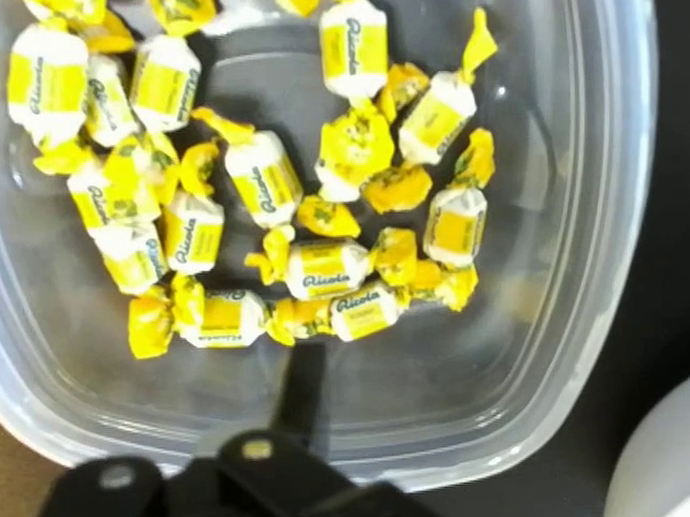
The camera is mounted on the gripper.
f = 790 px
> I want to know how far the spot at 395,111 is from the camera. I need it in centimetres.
That's 21 centimetres.
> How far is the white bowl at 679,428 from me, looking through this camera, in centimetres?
Roughly 21 centimetres.
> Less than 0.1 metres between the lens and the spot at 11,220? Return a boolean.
false
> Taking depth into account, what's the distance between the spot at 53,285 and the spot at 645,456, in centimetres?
18 centimetres or so.
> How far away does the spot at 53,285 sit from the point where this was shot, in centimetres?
24 centimetres or so.
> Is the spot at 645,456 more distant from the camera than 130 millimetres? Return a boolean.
true
